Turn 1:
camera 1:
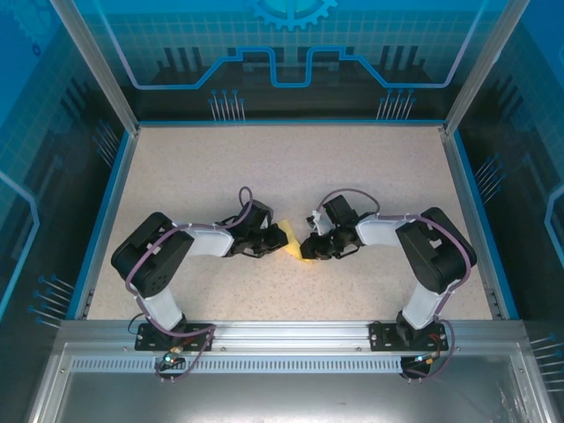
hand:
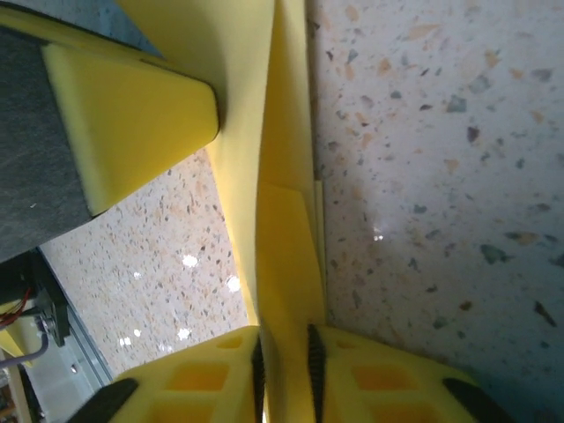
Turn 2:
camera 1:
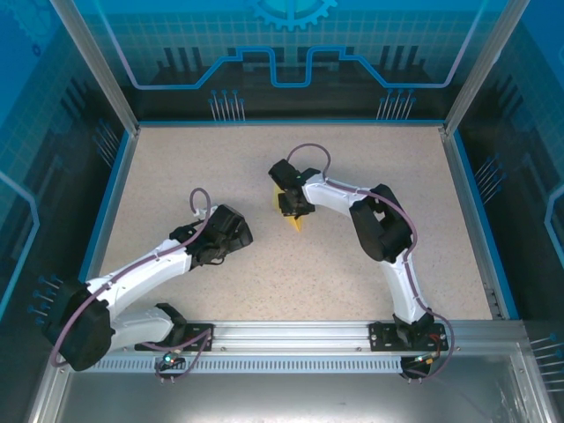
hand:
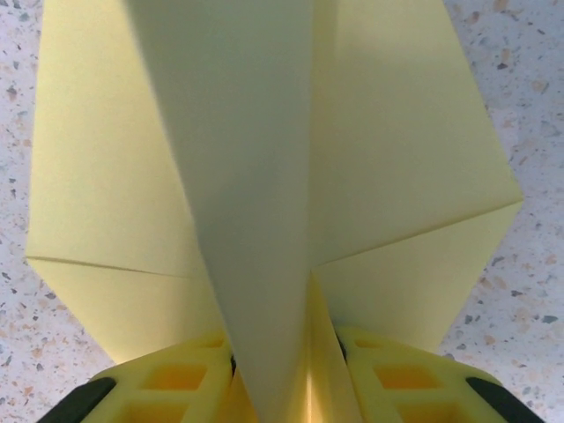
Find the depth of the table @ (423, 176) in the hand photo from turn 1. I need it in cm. 6.5cm
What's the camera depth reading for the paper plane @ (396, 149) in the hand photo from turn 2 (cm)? 8.4cm
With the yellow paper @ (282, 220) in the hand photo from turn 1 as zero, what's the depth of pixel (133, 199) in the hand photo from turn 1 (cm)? 7.5cm
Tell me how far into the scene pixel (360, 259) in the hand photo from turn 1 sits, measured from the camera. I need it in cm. 8.0cm
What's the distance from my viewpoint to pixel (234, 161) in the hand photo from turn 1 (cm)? 9.4cm
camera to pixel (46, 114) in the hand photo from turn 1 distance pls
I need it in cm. 6.5cm
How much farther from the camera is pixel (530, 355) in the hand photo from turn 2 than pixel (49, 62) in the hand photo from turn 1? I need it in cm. 3.1cm
